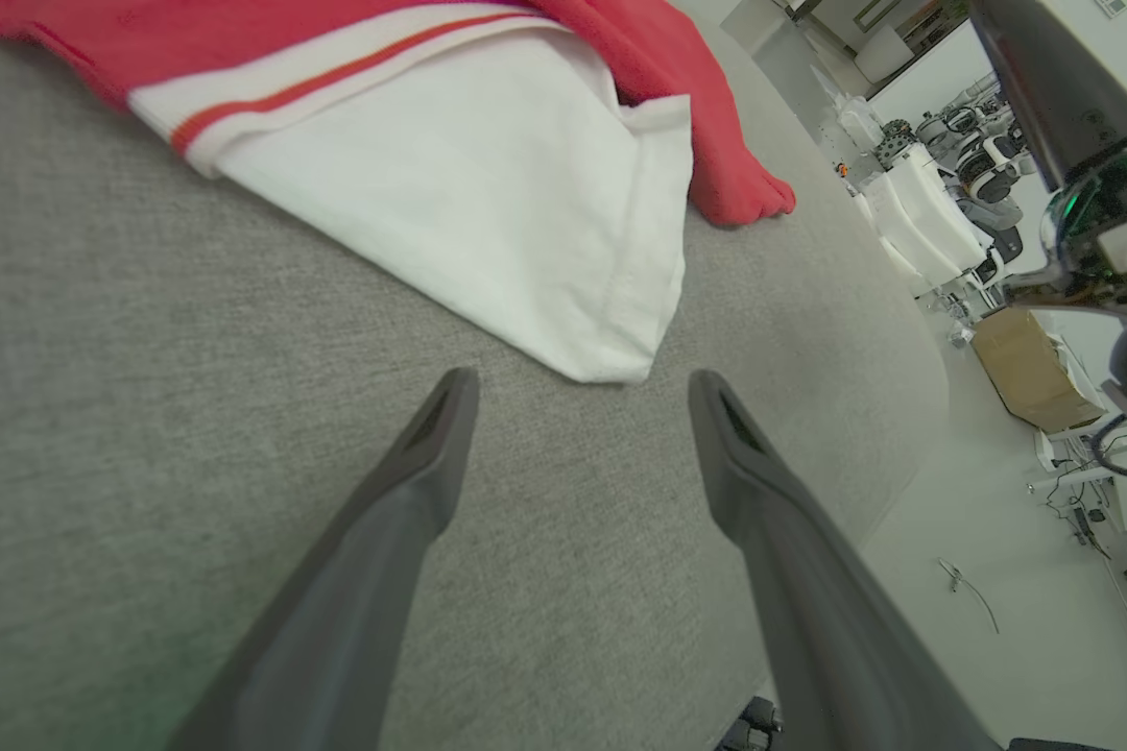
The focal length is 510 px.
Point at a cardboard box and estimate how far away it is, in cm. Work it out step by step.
Location: (1042, 397)
Edges: (987, 318), (1069, 427)
Span in the image = √((1069 − 987)² + (427 − 318)²) = 136 px
True span ≈ 58.1 cm
Distance from the camera = focal length × true span / span in the image = 510 × 58.1 / 136 = 217.9 cm
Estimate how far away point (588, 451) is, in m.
0.14
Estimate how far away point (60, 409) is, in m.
0.08
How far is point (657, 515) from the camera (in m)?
0.16
